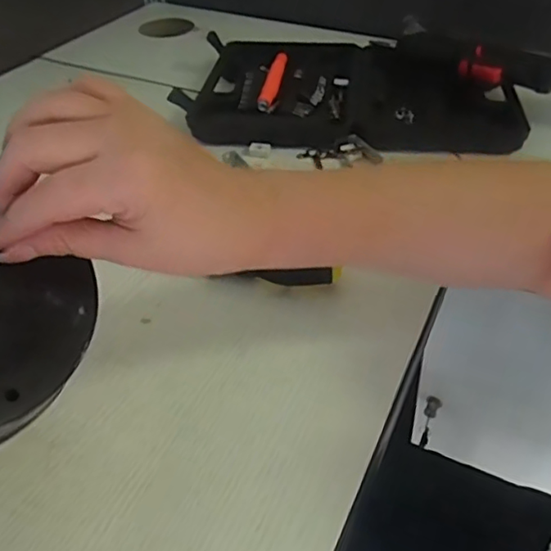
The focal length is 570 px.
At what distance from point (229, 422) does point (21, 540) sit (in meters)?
0.116

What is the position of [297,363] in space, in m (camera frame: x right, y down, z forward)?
(0.015, 0.055, 0.374)

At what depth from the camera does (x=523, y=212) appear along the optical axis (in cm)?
31.3

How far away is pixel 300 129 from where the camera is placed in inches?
21.69

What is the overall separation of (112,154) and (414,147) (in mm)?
379

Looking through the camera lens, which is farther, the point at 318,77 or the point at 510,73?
the point at 318,77

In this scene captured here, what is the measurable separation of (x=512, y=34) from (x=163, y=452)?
65.3 cm

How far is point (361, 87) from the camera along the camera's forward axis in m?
0.612

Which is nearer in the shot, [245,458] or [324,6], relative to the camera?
[245,458]

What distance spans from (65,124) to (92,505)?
0.197 meters

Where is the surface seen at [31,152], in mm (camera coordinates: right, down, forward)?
(-101, -52, 246)

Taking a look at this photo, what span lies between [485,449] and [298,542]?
24.01 inches

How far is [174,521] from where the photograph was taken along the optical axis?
31.2 cm

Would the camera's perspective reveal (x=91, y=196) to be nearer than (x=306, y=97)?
Yes

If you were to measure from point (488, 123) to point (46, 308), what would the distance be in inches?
18.23

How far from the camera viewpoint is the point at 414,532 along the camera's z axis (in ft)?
1.810

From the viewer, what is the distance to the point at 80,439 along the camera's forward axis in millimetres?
350

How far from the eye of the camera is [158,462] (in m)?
0.336

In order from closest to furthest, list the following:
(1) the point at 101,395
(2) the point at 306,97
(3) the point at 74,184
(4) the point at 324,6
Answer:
(3) the point at 74,184, (1) the point at 101,395, (2) the point at 306,97, (4) the point at 324,6

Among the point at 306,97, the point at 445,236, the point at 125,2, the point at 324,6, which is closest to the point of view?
the point at 445,236

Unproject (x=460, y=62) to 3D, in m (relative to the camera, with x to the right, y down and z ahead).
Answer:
(0.196, -0.225, 0.571)

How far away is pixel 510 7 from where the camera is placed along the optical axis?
661mm

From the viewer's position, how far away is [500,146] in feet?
1.752
